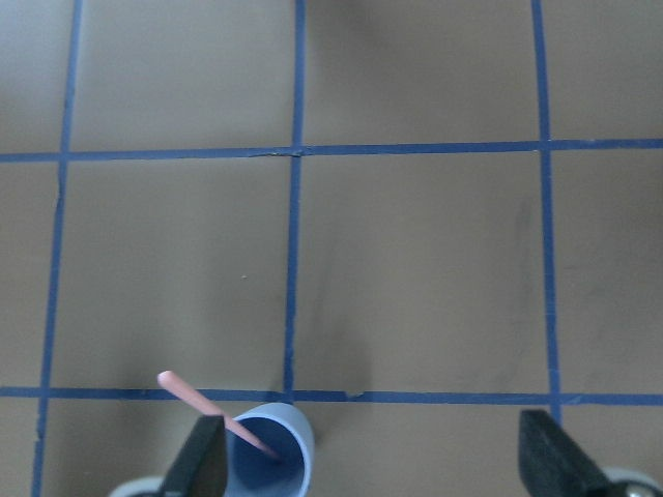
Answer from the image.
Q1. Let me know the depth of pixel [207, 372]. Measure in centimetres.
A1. I'd estimate 46.0 cm.

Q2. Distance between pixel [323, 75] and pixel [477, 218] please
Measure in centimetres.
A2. Somewhere around 21.0 cm.

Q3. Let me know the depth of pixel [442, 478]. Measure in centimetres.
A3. 43.3 cm, roughly.

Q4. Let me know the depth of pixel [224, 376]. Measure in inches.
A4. It's roughly 18.0 in from the lens.

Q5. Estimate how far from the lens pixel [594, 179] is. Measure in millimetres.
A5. About 456 mm.

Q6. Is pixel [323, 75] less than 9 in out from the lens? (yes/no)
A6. no

